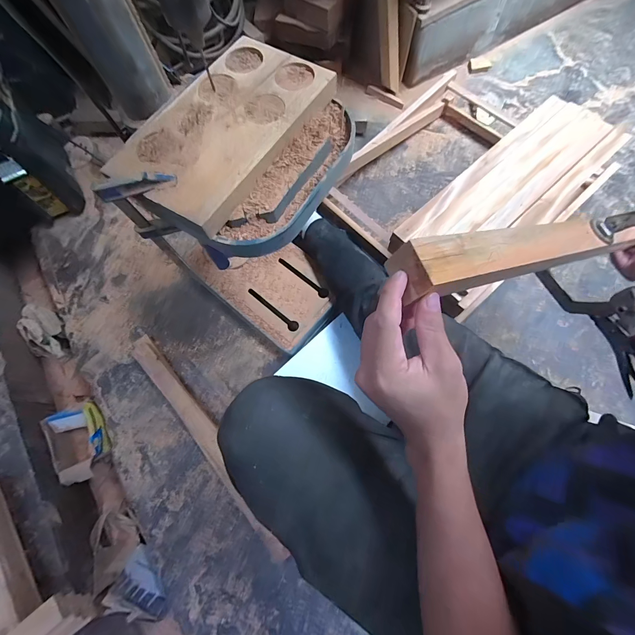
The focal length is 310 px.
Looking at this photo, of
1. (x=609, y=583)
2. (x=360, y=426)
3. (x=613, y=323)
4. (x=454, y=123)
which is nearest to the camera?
(x=609, y=583)

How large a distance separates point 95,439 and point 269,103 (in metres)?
0.861

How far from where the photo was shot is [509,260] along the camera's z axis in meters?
0.279

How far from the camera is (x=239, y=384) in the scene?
30.05 inches

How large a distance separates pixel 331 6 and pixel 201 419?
1.238 meters

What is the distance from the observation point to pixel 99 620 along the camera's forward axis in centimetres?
67.6

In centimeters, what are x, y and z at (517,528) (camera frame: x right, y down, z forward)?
(20.0, 21.2, 31.2)

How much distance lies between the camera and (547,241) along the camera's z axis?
32.3cm

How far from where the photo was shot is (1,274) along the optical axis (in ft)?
3.341

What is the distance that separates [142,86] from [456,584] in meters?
0.640

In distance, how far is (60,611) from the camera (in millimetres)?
515

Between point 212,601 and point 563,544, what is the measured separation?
26.45 inches

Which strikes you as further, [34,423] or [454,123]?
[454,123]

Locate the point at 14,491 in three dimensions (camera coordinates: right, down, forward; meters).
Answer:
(-0.707, 0.405, 0.727)

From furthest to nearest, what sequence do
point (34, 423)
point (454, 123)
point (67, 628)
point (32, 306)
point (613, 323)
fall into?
point (454, 123)
point (32, 306)
point (34, 423)
point (67, 628)
point (613, 323)

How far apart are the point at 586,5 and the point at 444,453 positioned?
200.7cm

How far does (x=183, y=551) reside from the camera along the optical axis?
2.156 ft

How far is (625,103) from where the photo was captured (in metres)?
1.078

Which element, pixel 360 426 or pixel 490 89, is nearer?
pixel 360 426

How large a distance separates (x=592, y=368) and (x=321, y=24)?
1.275 meters

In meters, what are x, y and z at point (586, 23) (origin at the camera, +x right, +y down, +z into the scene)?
(1.101, -1.201, 1.273)

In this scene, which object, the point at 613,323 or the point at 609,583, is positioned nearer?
the point at 609,583

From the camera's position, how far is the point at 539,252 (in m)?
0.309
